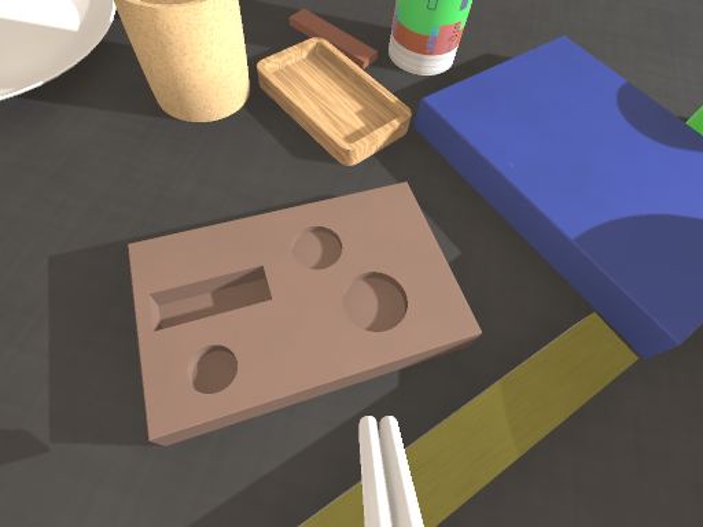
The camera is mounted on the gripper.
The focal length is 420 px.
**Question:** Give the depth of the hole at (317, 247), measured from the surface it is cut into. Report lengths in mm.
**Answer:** 4 millimetres

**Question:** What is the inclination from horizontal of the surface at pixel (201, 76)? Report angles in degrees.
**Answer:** 89 degrees

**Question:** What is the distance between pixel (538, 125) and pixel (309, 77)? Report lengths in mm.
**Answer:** 143 millimetres

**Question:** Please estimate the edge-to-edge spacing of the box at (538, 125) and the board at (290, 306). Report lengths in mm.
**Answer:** 44 millimetres

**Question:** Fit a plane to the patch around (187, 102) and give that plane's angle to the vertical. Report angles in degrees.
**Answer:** 2 degrees

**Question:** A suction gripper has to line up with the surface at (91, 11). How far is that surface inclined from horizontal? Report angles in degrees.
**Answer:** 19 degrees

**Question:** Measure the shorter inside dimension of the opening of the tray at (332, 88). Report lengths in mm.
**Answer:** 44 millimetres

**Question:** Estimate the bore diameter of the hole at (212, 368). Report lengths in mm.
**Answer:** 19 millimetres

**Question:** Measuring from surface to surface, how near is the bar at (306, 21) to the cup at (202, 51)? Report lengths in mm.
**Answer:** 59 millimetres

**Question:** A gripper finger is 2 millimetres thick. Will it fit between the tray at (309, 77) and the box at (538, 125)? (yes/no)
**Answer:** yes

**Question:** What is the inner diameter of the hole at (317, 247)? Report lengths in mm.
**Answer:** 23 millimetres

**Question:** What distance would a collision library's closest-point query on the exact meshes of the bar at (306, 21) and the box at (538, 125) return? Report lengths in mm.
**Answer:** 61 millimetres

